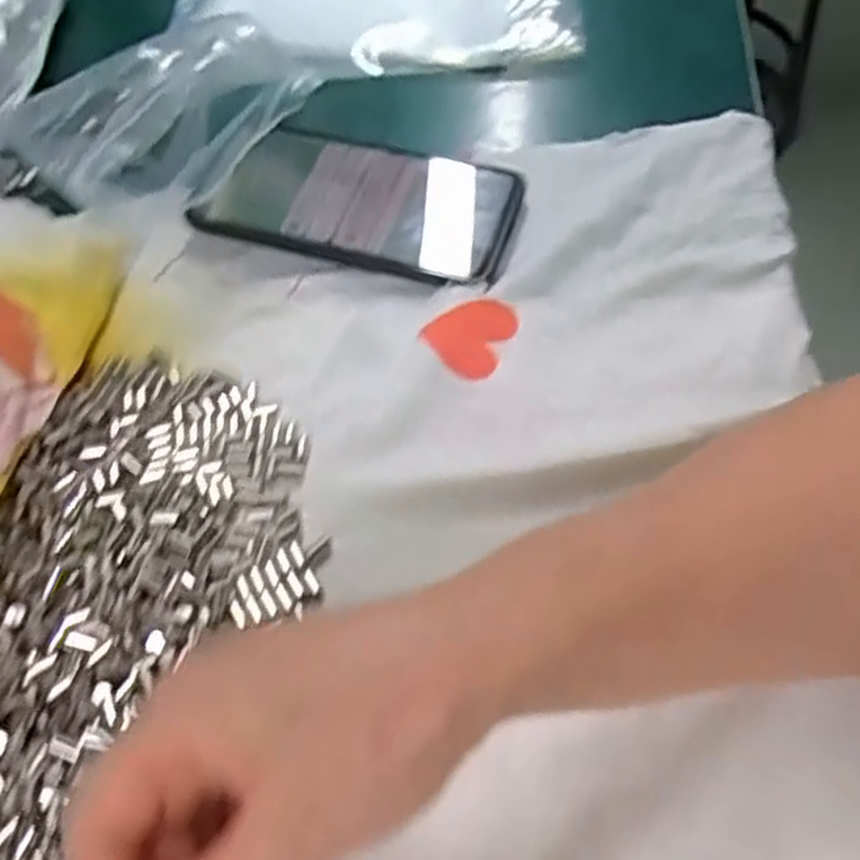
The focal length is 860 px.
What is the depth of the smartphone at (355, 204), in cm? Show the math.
Opposite edges: (225, 179), (511, 234)
Physical size across the line of sight: about 14.8 cm
Apparent size = sqrt((511 - 225)^2 + (234 - 179)^2) = 291 px
Distance = focal length * physical size / apparent size = 860 * 14.8 / 291 = 43.7 cm
